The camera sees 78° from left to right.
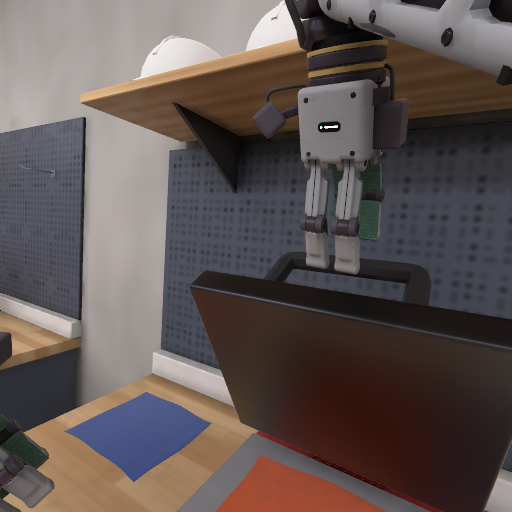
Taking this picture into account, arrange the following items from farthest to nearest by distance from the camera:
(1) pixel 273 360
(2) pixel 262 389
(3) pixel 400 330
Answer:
(2) pixel 262 389
(1) pixel 273 360
(3) pixel 400 330

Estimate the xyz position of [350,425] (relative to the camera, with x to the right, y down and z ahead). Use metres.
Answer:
(0.115, 0.207, 0.386)

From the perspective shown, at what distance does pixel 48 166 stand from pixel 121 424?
3.619ft

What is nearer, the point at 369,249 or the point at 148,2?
the point at 369,249

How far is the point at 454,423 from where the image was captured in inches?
11.85

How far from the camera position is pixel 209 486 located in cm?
46.3

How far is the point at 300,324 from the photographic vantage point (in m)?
0.33

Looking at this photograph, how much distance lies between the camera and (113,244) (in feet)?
3.74

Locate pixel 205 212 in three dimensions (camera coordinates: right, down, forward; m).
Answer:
(-0.145, -0.125, 0.908)

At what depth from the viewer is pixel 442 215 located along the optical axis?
0.61 m

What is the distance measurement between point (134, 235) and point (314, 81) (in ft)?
3.11

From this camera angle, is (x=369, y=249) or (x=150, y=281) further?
(x=150, y=281)

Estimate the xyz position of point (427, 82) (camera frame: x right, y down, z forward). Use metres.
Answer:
(0.262, -0.265, 0.484)

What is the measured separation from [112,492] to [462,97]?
90.5cm

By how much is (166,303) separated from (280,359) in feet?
2.28

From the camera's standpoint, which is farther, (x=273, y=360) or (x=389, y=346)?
(x=273, y=360)

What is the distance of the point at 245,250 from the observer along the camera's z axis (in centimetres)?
84.5

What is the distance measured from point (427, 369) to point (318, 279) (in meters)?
0.47

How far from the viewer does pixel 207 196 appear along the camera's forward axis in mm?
902

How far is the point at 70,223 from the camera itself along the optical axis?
125.2 cm

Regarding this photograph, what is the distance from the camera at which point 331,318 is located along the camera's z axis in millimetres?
304

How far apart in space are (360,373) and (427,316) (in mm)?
95

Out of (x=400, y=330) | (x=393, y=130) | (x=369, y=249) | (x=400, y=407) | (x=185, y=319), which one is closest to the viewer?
(x=393, y=130)
